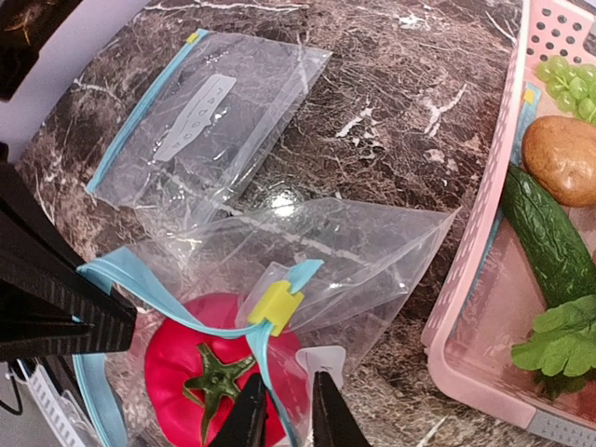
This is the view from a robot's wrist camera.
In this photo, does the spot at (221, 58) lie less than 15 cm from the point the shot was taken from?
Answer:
no
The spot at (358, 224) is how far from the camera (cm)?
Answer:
22.4 cm
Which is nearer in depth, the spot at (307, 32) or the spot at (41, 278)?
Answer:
the spot at (41, 278)
